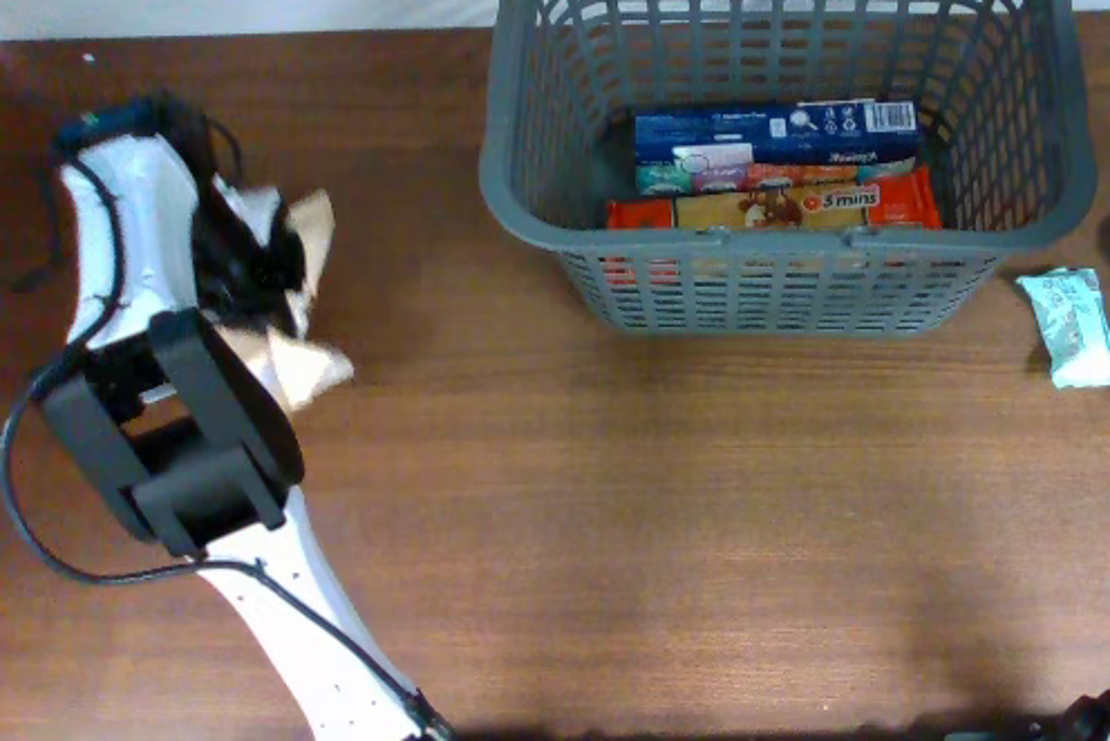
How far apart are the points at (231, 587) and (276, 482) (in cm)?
7.3
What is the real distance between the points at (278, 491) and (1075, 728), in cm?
54.6
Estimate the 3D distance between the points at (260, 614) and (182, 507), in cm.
8.5
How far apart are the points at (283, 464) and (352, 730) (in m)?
0.195
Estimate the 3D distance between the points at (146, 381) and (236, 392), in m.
0.064
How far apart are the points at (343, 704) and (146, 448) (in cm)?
20.3
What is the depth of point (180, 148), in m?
0.688
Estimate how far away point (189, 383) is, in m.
0.547
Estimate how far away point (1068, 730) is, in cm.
71.2
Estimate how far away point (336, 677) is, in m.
0.639
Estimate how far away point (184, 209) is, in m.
0.663
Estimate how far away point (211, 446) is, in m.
0.570
